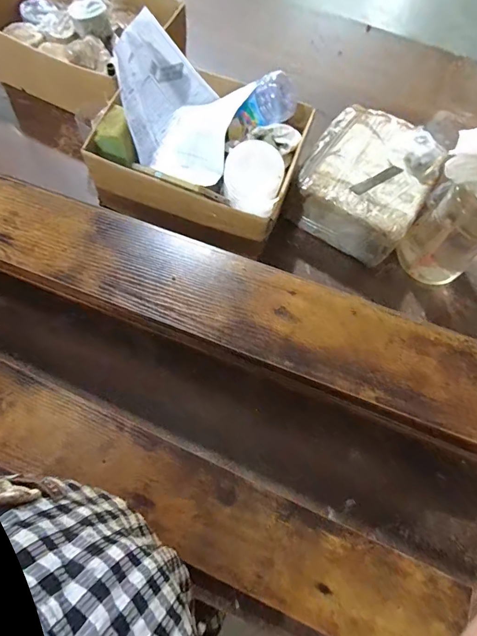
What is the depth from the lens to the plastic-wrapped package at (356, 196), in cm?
64.5
